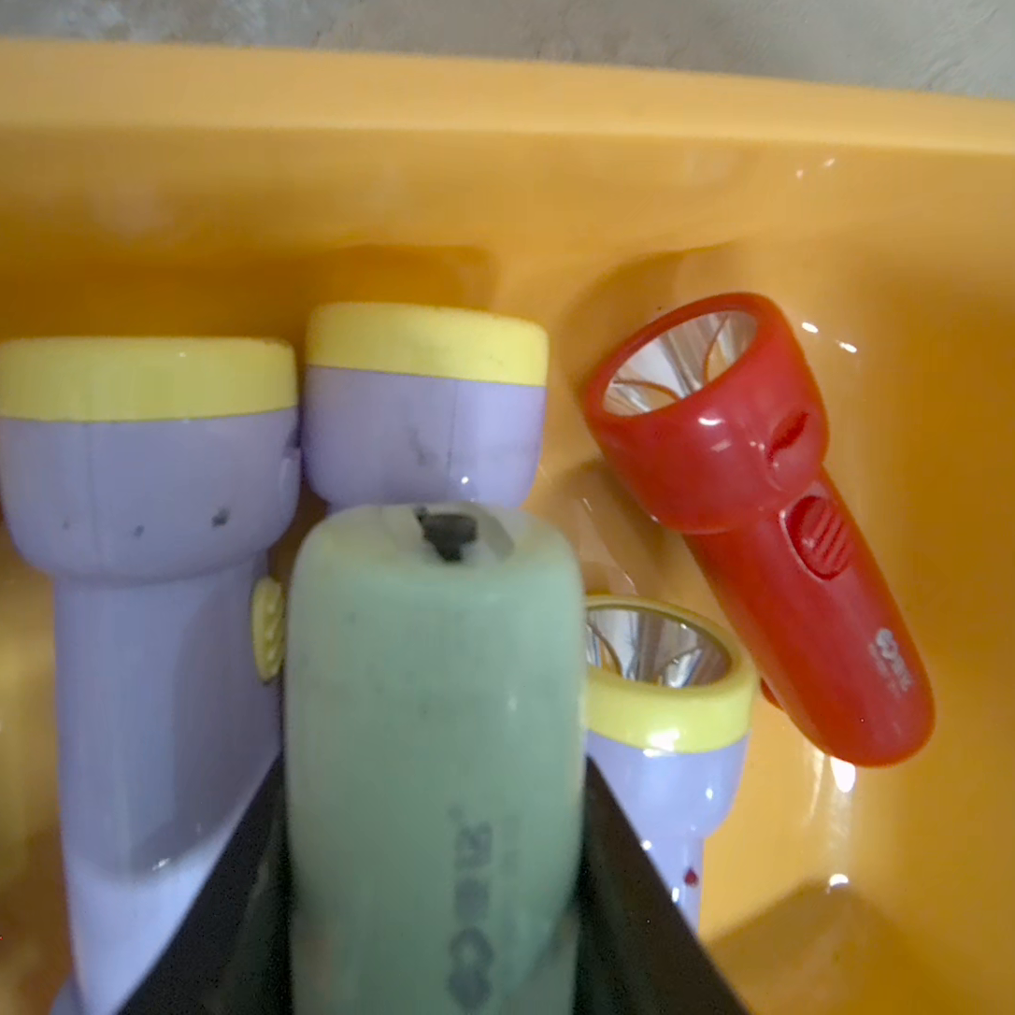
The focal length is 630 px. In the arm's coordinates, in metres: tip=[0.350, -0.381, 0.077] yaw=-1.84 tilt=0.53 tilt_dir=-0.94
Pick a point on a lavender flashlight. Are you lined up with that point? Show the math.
Lavender flashlight: pixel (147, 433)
Spot straight below the gripper: (449, 792)
Offset right in the picture ≈ -0.040 m
Offset up in the picture ≈ 0.051 m
Picture right, in the arm's axes = (cos(yaw), sin(yaw)) = (cos(-1.84), sin(-1.84)) = (-0.266, -0.964)
Picture up, in the arm's axes = (-sin(yaw), cos(yaw)) = (0.964, -0.266)
Move = offset right × picture right + offset up × picture up = -0.040 × (-0.266, -0.964) + 0.051 × (0.964, -0.266) = (0.060, 0.025) m
Goal = tip + move = (0.350, -0.381) + (0.060, 0.025) = (0.410, -0.356) m
Distance to move = √(0.060² + 0.025²) = 0.065 m
Lined up (within 0.02 m)? 0.065 ≥ 0.02, so no
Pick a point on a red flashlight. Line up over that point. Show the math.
Red flashlight: pixel (701, 405)
Spot straight below the gripper: (449, 792)
Offset right in the picture ≈ 0.062 m
Offset up in the picture ≈ 0.054 m
Picture right, in the arm's axes = (cos(yaw), sin(yaw)) = (cos(-1.84), sin(-1.84)) = (-0.266, -0.964)
Picture up, in the arm's axes = (-sin(yaw), cos(yaw)) = (0.964, -0.266)
Move = offset right × picture right + offset up × picture up = 0.062 × (-0.266, -0.964) + 0.054 × (0.964, -0.266) = (0.036, -0.074) m
Goal = tip + move = (0.350, -0.381) + (0.036, -0.074) = (0.386, -0.455) m
Distance to move = √(0.036² + (-0.074)²) = 0.082 m
Lined up before the move (within 0.02 m)? 0.082 ≥ 0.02, so no
